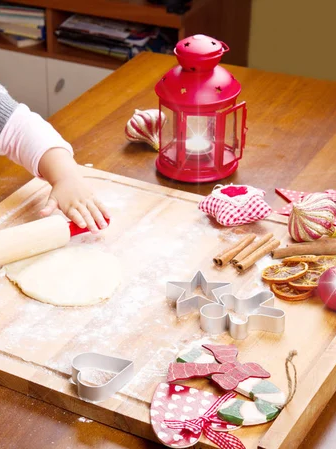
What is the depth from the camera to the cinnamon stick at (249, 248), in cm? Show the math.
Edge pixels: (231, 262), (270, 233)
Real size parallel to the image plane ≈ 7.1 cm
Size in the image = sqrt((270 - 231)^2 + (262 - 233)^2) = 49 px
Focal length ≈ 820 px
Distance from the camera = focal length * real size / size in the image = 820 * 7.1 / 49 = 118.8 cm
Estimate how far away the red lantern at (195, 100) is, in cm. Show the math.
Edge pixels: (200, 34), (202, 182)
Real size parallel to the image plane ≈ 25.5 cm
Size in the image = sqrt((202 - 200)^2 + (182 - 34)^2) = 148 px
Distance from the camera = focal length * real size / size in the image = 820 * 25.5 / 148 = 141.3 cm
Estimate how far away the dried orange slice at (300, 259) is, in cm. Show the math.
Edge pixels: (282, 259), (317, 259)
Real size parallel to the image plane ≈ 5.0 cm
Size in the image = 317 - 282 = 35 px
Distance from the camera = focal length * real size / size in the image = 820 * 5.0 / 35 = 117.1 cm
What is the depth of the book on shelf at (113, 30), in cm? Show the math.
Edge pixels: (61, 23), (153, 38)
Real size parallel to the image plane ≈ 33.3 cm
Size in the image = sqrt((153 - 61)^2 + (38 - 23)^2) = 93 px
Distance from the camera = focal length * real size / size in the image = 820 * 33.3 / 93 = 293.6 cm
